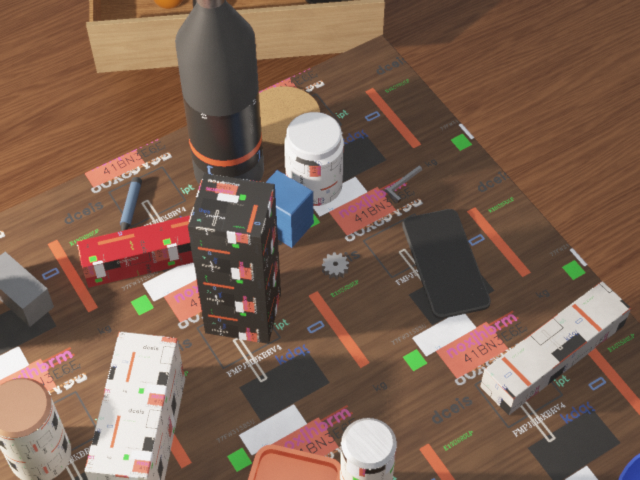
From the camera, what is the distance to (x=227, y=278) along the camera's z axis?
126.6 centimetres

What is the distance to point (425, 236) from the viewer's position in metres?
1.441

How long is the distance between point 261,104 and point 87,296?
1.147 feet

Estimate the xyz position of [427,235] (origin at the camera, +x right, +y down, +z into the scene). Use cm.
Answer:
(12.9, -0.5, 144.2)

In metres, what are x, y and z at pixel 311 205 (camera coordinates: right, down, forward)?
(-0.010, -0.041, 1.424)

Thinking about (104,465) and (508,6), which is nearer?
(104,465)

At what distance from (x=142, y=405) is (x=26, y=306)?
21.9cm

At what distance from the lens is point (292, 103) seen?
5.132 ft

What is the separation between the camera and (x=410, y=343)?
4.491ft

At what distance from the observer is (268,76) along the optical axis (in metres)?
2.828

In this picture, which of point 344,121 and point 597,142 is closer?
point 344,121

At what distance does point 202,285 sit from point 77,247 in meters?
0.231

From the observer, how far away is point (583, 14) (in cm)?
293.9

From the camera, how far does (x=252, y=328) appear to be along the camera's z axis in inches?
52.97

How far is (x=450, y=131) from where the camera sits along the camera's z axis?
154.3 centimetres

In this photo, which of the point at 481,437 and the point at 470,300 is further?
the point at 470,300

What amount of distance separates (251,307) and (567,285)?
15.00 inches
